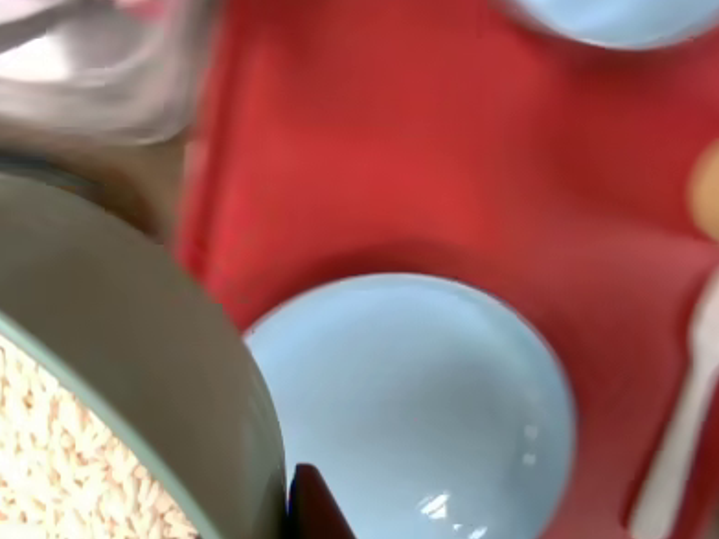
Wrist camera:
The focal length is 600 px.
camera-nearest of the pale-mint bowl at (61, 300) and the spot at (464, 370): pale-mint bowl at (61, 300)
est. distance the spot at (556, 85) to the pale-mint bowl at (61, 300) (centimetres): 26.8
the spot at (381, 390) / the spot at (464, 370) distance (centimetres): 4.2
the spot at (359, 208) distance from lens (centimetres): 28.3
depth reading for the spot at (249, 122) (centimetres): 26.5
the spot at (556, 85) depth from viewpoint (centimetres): 28.7
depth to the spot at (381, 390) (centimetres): 30.1
